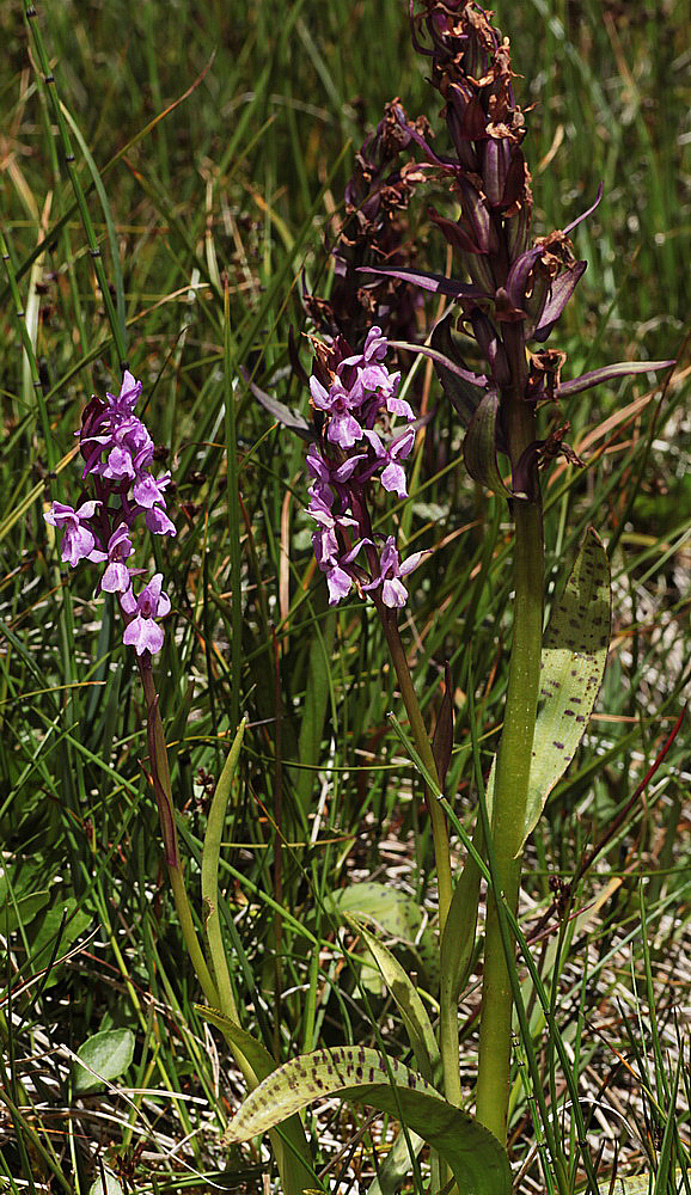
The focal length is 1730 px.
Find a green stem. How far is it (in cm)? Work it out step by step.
Position in the image: (512, 789)
Edges: (494, 1129), (530, 412)
Apparent size = √((530 - 494)² + (1129 - 412)²) = 718 px
Actual size ≈ 16.0 cm
Distance = focal length × actual size / apparent size = 1730 × 16.0 / 718 = 38.6 cm
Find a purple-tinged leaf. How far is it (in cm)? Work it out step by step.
Position in the image: (429, 282)
Edges: (360, 267), (487, 295)
Apparent size = √((487 - 360)² + (295 - 267)²) = 130 px
Actual size ≈ 2.8 cm
Distance = focal length × actual size / apparent size = 1730 × 2.8 / 130 = 37.3 cm
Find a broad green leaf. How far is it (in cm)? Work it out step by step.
Position in the image: (568, 675)
Edges: (518, 852), (597, 534)
Apparent size = √((597 - 518)² + (852 - 534)²) = 328 px
Actual size ≈ 7.8 cm
Distance = focal length × actual size / apparent size = 1730 × 7.8 / 328 = 41.1 cm
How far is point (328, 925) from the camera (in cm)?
48.2
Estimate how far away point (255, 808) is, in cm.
50.1
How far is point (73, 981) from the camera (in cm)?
48.2
